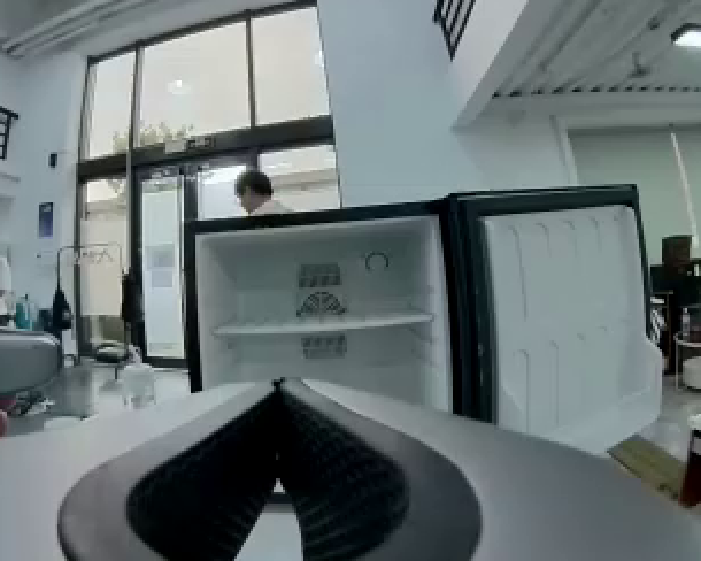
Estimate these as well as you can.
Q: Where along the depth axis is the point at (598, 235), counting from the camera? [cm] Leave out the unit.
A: 55.2
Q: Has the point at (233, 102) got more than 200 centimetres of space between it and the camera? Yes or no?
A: yes
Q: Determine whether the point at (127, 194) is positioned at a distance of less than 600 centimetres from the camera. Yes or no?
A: yes
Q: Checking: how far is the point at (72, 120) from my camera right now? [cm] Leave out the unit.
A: 347.7
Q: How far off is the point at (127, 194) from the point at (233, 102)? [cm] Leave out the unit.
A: 182.7
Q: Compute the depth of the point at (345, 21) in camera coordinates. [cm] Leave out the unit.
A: 329.7
